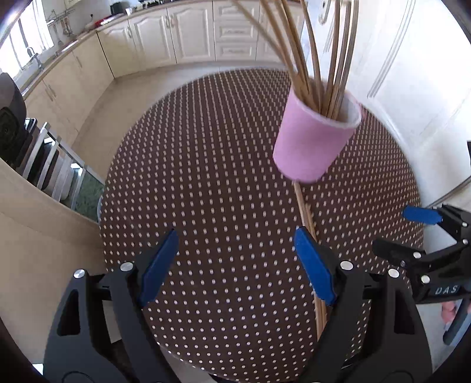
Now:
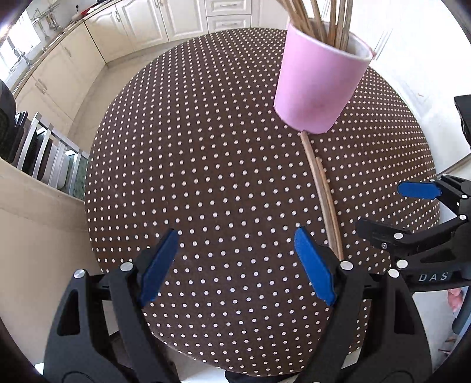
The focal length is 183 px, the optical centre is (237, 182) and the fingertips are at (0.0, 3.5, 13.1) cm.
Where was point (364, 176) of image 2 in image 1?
[348, 218]
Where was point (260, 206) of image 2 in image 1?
[256, 245]
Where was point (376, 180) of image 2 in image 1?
[359, 221]
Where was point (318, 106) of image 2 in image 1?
[310, 161]
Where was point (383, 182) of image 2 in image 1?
[365, 223]
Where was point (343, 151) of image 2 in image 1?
[330, 197]
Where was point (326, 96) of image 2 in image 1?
[317, 154]
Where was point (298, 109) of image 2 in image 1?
[292, 162]
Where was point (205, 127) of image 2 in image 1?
[212, 173]
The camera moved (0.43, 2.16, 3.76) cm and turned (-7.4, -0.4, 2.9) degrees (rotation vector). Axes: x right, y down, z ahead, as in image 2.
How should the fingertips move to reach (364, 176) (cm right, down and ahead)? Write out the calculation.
In image 1: (348, 218)
Lens distortion: too large to triangulate
Depth by eye ≈ 17.5 cm
Right of the camera ≈ 14.8 cm
Down from the camera ≈ -0.8 cm
From the fingertips = (right, down, depth) − fingertips = (14.8, -0.8, 17.5) − (0.0, 3.5, 13.1) = (14.8, -4.3, 4.4) cm
Would the fingertips close on that exact spot? no
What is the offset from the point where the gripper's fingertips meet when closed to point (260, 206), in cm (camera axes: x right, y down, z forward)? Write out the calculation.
In image 1: (256, 245)
Lens distortion: too large to triangulate
Depth by eye ≈ 16.6 cm
Right of the camera = (x − centre x) × depth ÷ focal length = (260 − 237) × 16.6 ÷ 183 = 2.1 cm
Down from the camera = (y − centre y) × depth ÷ focal length = (206 − 182) × 16.6 ÷ 183 = 2.2 cm
From the fingertips = (right, down, depth) − fingertips = (2.1, 2.2, 16.6) − (0.0, 3.5, 13.1) = (2.1, -1.3, 3.5) cm
Would the fingertips close on that exact spot? no
